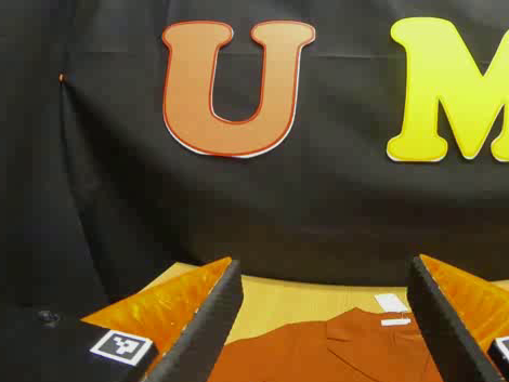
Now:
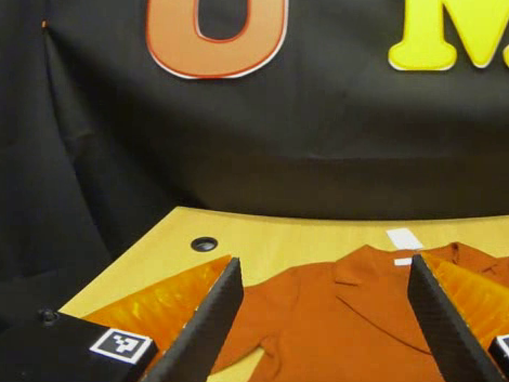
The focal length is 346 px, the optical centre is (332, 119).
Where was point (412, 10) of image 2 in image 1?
[410, 106]
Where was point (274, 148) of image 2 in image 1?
[275, 221]
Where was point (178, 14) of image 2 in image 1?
[194, 91]
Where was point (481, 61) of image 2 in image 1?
[470, 153]
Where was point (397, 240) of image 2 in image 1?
[385, 304]
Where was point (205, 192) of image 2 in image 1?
[205, 253]
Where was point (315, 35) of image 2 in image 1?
[321, 121]
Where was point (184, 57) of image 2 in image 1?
[197, 134]
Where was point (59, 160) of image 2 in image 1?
[66, 208]
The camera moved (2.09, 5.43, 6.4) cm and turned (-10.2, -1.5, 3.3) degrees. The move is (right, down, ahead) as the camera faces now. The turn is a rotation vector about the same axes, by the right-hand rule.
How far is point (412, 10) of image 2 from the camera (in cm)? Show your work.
Same point in image 1: (410, 106)
Lens distortion: too large to triangulate
Depth by eye ≈ 54.1 cm
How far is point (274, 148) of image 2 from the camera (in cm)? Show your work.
Same point in image 1: (275, 221)
Lens distortion: too large to triangulate
Depth by eye ≈ 61.4 cm
